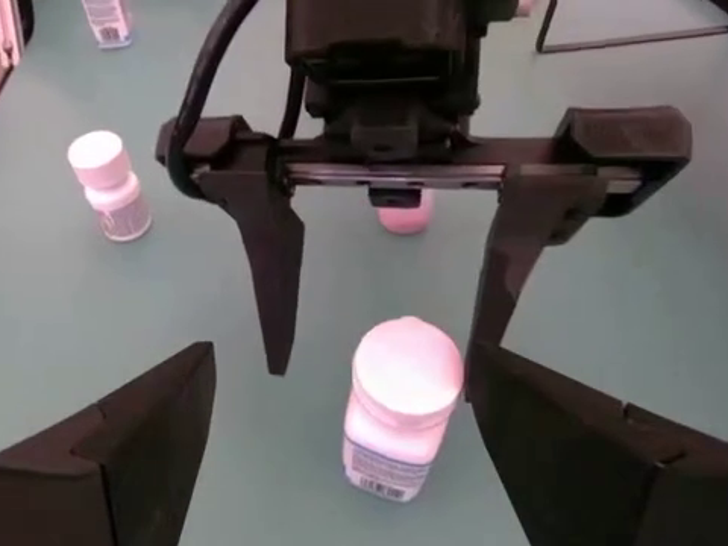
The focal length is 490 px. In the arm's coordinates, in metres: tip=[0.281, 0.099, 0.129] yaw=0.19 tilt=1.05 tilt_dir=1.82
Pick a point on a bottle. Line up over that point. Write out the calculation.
Bottle: pixel (402, 408)
Going straight down, the gripper lands at: (347, 518)
Gap right in the picture ≈ 0.020 m
Gap up in the picture ≈ 0.015 m
Picture right, in the arm's axes = (cos(yaw), sin(yaw)) = (cos(0.19), sin(0.19)) = (0.982, 0.189)
Picture up, in the arm's axes = (-sin(yaw), cos(yaw)) = (-0.189, 0.982)
Move = gap right × picture right + gap up × picture up = 0.020 × (0.982, 0.189) + 0.015 × (-0.189, 0.982) = (0.017, 0.019) m
New position = tip + move = (0.281, 0.099) + (0.017, 0.019) = (0.298, 0.118) m
Distance to move = √(0.017² + 0.019²) = 0.025 m
Lined up before the move (within 0.02 m)? 0.025 ≥ 0.02, so no
